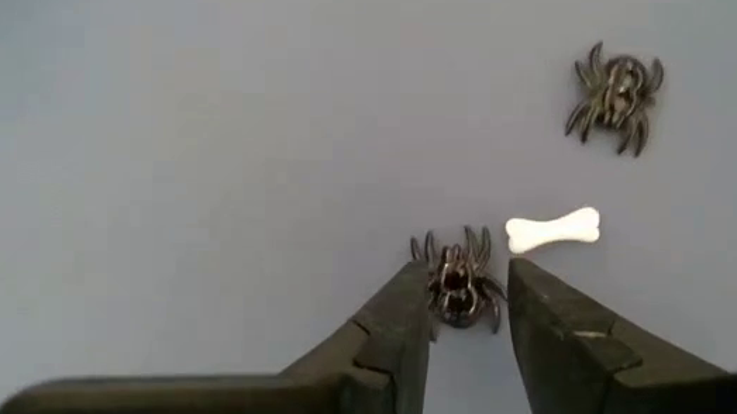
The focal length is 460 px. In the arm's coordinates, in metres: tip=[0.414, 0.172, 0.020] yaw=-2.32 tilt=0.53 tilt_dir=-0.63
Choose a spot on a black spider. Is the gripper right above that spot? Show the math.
Black spider: pixel (455, 278)
Going straight down, the gripper lands at: (464, 288)
Offset right in the image ≈ -0.003 m
Offset up in the image ≈ 0.003 m
Image right, in the arm's axes = (cos(yaw), sin(yaw)) = (cos(-2.32), sin(-2.32)) = (-0.681, -0.732)
Image up, in the arm's axes = (-sin(yaw), cos(yaw)) = (0.732, -0.681)
Move = offset right * image right + offset up * image up = -0.003 * (-0.681, -0.732) + 0.003 * (0.732, -0.681) = (0.004, 0.000) m
Goal = tip + move = (0.414, 0.172) + (0.004, 0.000) = (0.418, 0.172) m
Distance to move = sqrt(0.004^2 + 0.000^2) = 0.004 m
Lined up (within 0.02 m)? 0.004 < 0.02, so yes
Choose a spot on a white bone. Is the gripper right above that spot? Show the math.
White bone: pixel (553, 230)
Going straight down, the gripper lands at: (464, 288)
Offset right in the image ≈ 0.025 m
Offset up in the image ≈ 0.016 m
Image right, in the arm's axes = (cos(yaw), sin(yaw)) = (cos(-2.32), sin(-2.32)) = (-0.681, -0.732)
Image up, in the arm's axes = (-sin(yaw), cos(yaw)) = (0.732, -0.681)
Move = offset right * image right + offset up * image up = 0.025 * (-0.681, -0.732) + 0.016 * (0.732, -0.681) = (-0.005, -0.029) m
Goal = tip + move = (0.414, 0.172) + (-0.005, -0.029) = (0.409, 0.143) m
Distance to move = sqrt((-0.005)^2 + (-0.029)^2) = 0.029 m
Lined up (within 0.02 m)? 0.029 >= 0.02, so no
